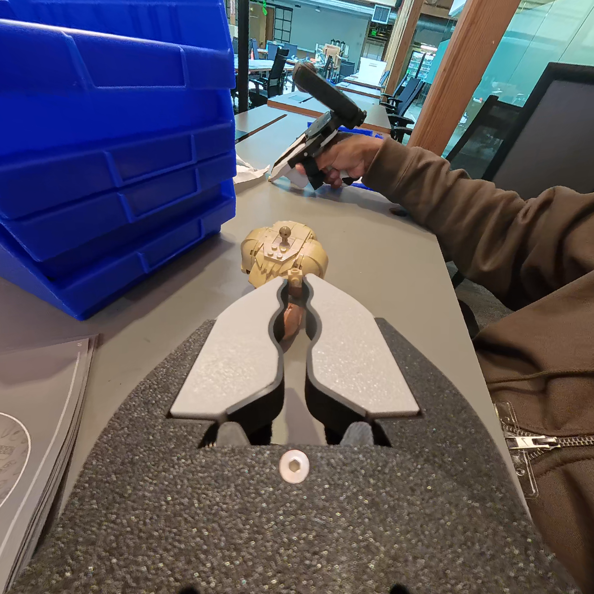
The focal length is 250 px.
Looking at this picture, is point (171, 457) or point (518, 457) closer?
point (171, 457)

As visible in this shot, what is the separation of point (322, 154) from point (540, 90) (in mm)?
547

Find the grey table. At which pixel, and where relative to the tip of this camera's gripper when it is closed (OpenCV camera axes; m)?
(369, 257), offset (0.104, -0.046, 0.208)

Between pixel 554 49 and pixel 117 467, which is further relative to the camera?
pixel 554 49

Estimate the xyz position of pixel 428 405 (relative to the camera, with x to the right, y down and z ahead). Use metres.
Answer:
(0.034, 0.028, 0.065)

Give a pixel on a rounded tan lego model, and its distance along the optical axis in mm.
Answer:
(282, 253), 206 mm

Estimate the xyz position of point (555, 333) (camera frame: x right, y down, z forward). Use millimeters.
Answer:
(262, 37, 253)

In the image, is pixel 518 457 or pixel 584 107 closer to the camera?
pixel 518 457

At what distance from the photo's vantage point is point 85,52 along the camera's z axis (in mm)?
130

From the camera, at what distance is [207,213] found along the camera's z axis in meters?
0.269

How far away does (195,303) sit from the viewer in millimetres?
245

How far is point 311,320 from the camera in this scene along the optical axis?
0.101 meters

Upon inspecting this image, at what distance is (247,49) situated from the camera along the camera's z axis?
113.9 centimetres

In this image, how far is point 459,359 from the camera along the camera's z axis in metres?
0.246

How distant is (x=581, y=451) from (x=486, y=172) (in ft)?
2.411

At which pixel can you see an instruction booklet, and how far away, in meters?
(36, 418), 0.153 meters

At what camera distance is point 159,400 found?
6.6 cm

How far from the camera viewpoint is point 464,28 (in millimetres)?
1086

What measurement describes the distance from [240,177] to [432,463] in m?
0.464

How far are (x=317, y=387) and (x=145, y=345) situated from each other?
18.8cm
